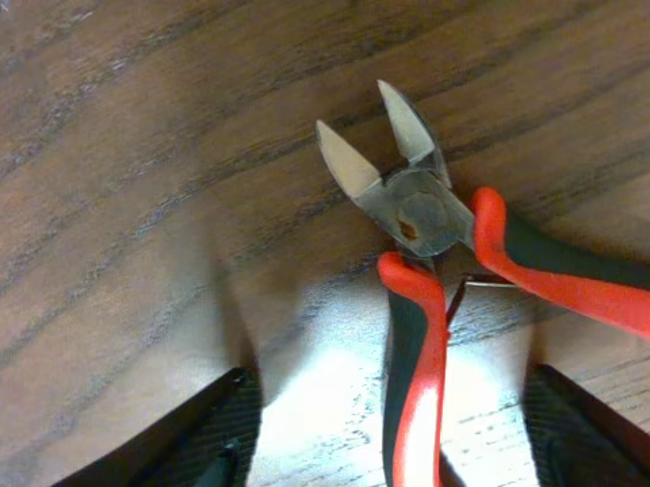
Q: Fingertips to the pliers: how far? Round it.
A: ~5 cm
